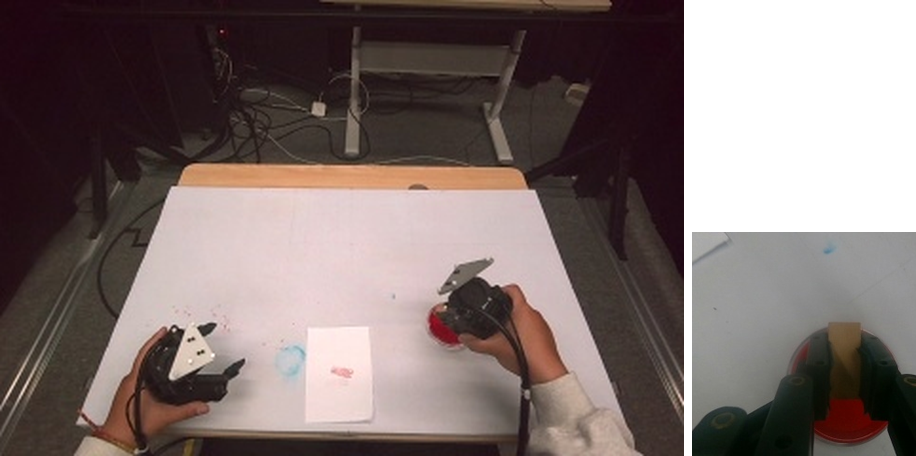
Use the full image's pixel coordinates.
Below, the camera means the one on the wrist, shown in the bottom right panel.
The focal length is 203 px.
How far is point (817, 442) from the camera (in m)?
0.137
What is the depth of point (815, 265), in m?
0.161
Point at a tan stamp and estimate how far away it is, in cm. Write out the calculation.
Position in the image: (843, 354)
Opposite edges: (844, 323), (844, 398)
Apparent size = 398 - 323 = 75 px
Real size ≈ 3.6 cm
Depth = focal length * real size / apparent size = 203 * 3.6 / 75 = 9.7 cm
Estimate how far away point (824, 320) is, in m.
0.154
